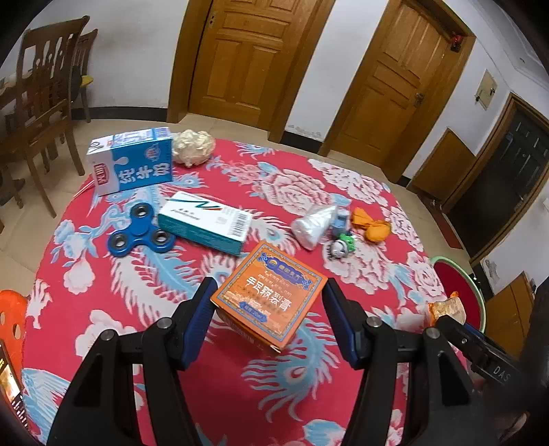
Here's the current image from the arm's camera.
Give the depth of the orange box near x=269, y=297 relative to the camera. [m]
Roughly 0.101 m

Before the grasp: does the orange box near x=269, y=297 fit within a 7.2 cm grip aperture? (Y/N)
Y

